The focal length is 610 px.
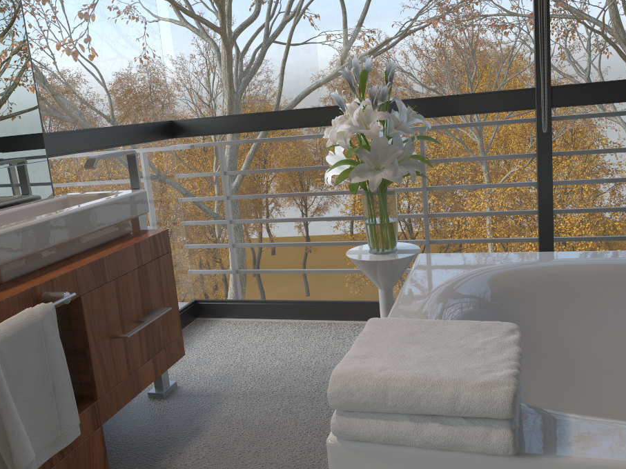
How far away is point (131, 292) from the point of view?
1.97 meters

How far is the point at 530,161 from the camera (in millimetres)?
33270

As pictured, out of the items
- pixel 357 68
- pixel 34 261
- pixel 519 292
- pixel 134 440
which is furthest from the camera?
pixel 357 68

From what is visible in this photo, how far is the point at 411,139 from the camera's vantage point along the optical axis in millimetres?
2428

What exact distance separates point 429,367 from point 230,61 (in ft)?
48.5

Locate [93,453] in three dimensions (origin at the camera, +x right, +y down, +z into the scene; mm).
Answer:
(-632, 630, 1774)

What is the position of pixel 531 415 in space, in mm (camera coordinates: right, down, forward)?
(399, 330, 1128)

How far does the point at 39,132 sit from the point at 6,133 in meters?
0.16

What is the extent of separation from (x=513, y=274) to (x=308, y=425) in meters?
0.87

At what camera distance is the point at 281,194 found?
7.48 m

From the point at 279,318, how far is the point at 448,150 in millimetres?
47785

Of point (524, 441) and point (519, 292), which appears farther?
point (519, 292)

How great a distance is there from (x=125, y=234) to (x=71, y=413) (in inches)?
29.2

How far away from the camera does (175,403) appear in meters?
2.40

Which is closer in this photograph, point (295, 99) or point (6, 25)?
point (6, 25)

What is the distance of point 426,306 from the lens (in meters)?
1.75

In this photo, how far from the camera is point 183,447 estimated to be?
209 cm

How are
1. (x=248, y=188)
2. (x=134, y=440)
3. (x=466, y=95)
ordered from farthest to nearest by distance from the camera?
(x=248, y=188)
(x=466, y=95)
(x=134, y=440)

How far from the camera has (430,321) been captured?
1.28 metres

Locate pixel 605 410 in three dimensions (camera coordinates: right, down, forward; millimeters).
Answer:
(899, 541, 1897)

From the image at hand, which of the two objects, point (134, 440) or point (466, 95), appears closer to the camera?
point (134, 440)

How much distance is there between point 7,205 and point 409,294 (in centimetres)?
138

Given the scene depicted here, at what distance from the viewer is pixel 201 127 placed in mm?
3128
